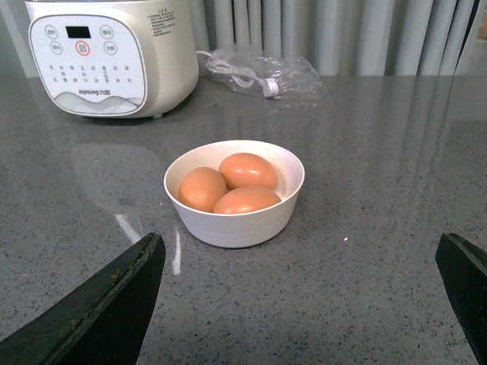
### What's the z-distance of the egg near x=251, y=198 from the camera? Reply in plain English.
Roughly 25.5 centimeters.

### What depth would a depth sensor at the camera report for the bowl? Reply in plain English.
Close to 24.8 centimeters.

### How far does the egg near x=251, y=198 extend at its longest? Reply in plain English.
I'd guess 4.7 centimeters.

